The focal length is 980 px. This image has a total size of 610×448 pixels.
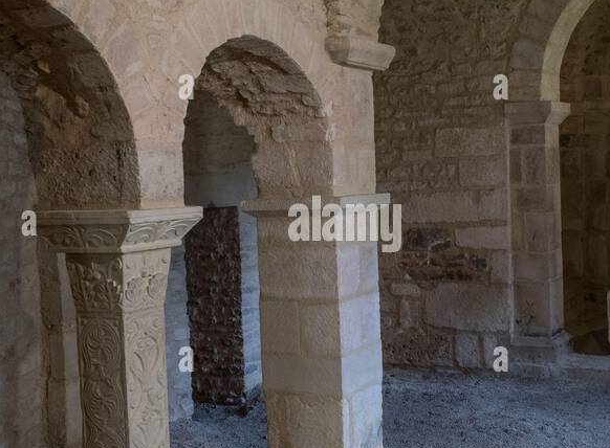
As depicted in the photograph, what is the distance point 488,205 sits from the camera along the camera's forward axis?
24.3ft

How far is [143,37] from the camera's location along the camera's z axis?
3.61 m

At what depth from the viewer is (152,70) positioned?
12.0 ft

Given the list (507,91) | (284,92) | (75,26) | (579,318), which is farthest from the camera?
(579,318)

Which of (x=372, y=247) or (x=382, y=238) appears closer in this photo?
(x=372, y=247)

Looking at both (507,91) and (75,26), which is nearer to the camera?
(75,26)

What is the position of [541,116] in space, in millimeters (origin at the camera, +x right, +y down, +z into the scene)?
(1753, -794, 7249)

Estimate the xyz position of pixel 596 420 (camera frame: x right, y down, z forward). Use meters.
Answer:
(1.84, 1.23, 6.04)

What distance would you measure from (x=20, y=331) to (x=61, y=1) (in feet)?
8.52

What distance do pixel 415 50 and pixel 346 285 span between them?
124 inches

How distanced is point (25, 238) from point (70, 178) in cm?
182

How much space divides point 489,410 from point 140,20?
3854 mm

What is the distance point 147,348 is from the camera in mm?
3665

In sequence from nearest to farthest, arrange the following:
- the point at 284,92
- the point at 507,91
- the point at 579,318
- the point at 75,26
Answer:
the point at 75,26 < the point at 284,92 < the point at 507,91 < the point at 579,318

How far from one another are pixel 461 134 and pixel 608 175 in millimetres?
2930

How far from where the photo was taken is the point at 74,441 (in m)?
5.69

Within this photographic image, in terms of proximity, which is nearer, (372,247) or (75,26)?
(75,26)

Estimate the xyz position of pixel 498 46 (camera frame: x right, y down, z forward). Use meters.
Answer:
(1.44, -1.31, 7.29)

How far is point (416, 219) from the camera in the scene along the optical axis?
7.71 metres

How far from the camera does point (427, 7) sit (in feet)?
24.4

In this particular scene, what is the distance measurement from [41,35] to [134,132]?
455mm

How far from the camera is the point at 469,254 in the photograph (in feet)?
24.7

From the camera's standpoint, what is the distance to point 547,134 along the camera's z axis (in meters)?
7.31
